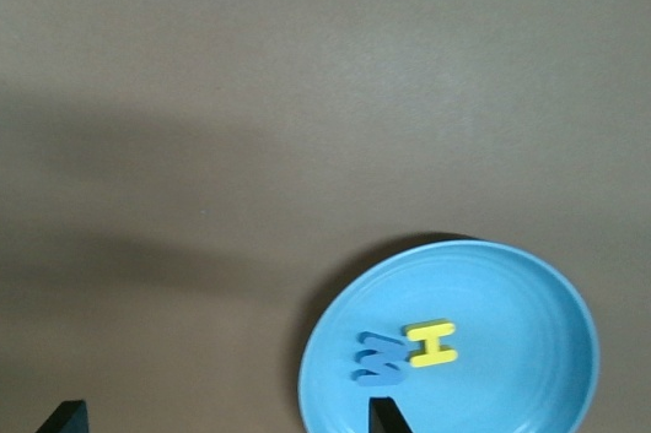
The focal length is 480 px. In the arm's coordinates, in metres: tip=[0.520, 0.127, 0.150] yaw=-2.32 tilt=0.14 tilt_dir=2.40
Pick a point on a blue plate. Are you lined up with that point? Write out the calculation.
Blue plate: at (501, 406)
Spot straight below the gripper: (241, 263)
Error right in the picture ≈ 0.184 m
Error up in the picture ≈ -0.111 m
Picture right, in the arm's axes = (cos(yaw), sin(yaw)) = (cos(-2.32), sin(-2.32)) = (-0.681, -0.732)
Picture up, in the arm's axes = (-sin(yaw), cos(yaw)) = (0.732, -0.681)
Move = error right * picture right + error up * picture up = 0.184 * (-0.681, -0.732) + (-0.111) * (0.732, -0.681) = (-0.207, -0.059) m
Target = tip + move = (0.520, 0.127) + (-0.207, -0.059) = (0.313, 0.068) m
Distance to move = sqrt((-0.207)^2 + (-0.059)^2) = 0.215 m
Lined up (within 0.02 m)? 0.215 >= 0.02, so no
